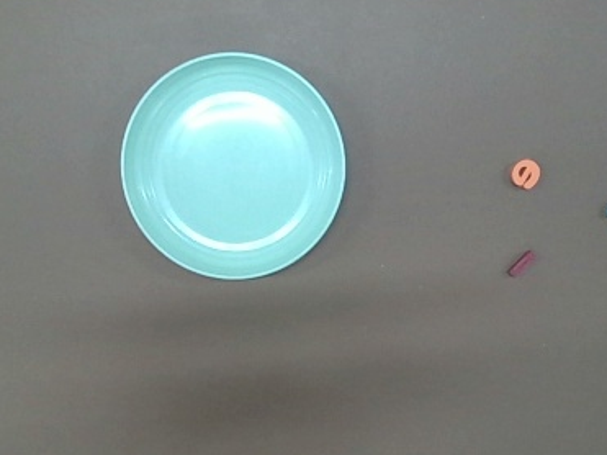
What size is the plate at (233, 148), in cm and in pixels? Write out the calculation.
True span ≈ 19.8 cm
Edge pixels: (233, 53), (233, 279)
Span in pixels = 279 − 53 = 226 px
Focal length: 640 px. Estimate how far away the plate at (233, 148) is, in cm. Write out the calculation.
Distance = focal length × true span ÷ span in pixels = 640 × 19.8 ÷ 226 = 56.1 cm
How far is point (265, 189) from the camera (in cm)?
57.8
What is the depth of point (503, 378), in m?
0.62
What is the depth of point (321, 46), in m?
0.56
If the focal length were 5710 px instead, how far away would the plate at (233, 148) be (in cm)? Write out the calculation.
Distance = focal length × true span ÷ span in pixels = 5710 × 19.8 ÷ 226 = 500.3 cm
